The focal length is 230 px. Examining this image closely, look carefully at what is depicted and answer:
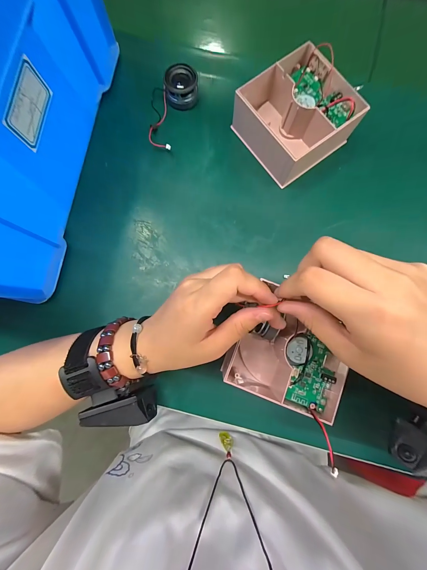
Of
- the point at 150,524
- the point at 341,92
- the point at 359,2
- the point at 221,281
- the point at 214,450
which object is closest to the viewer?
the point at 221,281

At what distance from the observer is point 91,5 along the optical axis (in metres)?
0.241

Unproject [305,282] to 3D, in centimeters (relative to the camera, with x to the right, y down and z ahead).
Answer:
(5.3, -0.1, 13.3)

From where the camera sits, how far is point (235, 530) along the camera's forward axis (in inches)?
7.81

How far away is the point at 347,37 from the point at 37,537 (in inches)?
27.77

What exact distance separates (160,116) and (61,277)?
228mm

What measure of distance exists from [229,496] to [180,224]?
0.285m

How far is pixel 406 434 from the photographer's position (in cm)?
16.8

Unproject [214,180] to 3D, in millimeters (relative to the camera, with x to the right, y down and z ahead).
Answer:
(1, -127, 282)

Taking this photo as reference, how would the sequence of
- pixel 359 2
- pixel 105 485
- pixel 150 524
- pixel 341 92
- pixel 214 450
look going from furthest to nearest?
pixel 359 2, pixel 214 450, pixel 341 92, pixel 105 485, pixel 150 524

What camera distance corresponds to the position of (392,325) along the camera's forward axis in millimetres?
115

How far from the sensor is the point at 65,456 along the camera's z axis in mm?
384

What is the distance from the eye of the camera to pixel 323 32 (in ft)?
1.252

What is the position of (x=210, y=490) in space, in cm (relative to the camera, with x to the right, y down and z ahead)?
(-0.3, 20.0, 22.7)

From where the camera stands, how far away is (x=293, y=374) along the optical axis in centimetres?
21.5

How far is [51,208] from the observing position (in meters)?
0.240

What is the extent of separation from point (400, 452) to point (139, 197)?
338 mm

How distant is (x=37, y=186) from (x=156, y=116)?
0.165 m

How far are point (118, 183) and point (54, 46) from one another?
0.399 feet

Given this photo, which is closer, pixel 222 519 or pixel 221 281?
pixel 221 281

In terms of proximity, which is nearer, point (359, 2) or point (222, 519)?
point (222, 519)

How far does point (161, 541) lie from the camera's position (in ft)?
0.583

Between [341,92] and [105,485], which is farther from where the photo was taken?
[341,92]
